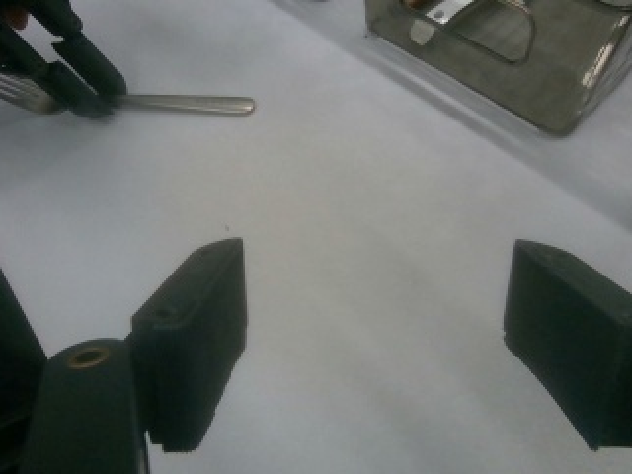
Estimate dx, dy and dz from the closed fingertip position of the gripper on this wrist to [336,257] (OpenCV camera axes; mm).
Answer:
(-4, 4, 104)

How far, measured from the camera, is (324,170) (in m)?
0.241

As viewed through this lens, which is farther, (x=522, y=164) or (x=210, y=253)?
(x=522, y=164)

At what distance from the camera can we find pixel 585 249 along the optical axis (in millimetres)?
196

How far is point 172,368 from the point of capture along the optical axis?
6.8 centimetres

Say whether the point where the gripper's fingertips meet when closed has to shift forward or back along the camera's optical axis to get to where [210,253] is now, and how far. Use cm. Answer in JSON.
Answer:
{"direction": "back", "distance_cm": 2.0}

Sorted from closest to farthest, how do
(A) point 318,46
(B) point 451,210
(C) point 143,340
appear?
(C) point 143,340 → (B) point 451,210 → (A) point 318,46

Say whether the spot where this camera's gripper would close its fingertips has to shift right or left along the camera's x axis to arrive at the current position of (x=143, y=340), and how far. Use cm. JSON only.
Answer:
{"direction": "left", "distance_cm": 4.1}

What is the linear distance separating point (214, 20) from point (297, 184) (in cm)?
16.5

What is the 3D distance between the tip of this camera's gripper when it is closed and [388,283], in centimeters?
9.7

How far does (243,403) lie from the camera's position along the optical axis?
19.1 centimetres

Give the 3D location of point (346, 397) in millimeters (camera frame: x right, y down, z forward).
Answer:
(13, 69, 185)

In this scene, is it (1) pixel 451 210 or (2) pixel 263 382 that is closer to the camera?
(2) pixel 263 382

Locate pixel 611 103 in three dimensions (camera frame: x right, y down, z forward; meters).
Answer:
(0.165, -0.075, 0.231)

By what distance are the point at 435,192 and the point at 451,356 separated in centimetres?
8.5

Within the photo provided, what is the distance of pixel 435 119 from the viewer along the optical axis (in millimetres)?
245

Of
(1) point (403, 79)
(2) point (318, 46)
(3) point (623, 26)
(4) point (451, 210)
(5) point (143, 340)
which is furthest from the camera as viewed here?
(2) point (318, 46)

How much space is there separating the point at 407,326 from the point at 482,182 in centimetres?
8.8

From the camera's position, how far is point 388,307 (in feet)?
0.656

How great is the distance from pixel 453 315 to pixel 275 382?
3.38 inches

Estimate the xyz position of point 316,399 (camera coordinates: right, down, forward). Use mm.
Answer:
(1, 71, 186)

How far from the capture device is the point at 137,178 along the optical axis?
26.0 cm

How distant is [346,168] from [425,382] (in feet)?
0.392

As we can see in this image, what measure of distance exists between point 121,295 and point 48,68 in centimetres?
14.0

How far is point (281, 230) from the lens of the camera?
0.748 feet

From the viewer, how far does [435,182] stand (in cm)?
22.6
